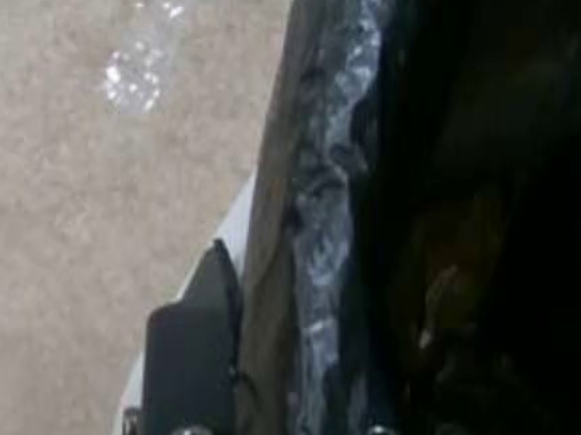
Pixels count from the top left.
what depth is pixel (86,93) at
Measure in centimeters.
52.7
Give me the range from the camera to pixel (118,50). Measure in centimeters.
55.8
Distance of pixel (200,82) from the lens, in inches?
22.3
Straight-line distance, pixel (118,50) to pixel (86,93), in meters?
0.047
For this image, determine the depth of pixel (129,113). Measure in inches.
20.9
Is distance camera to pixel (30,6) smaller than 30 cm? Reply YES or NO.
NO
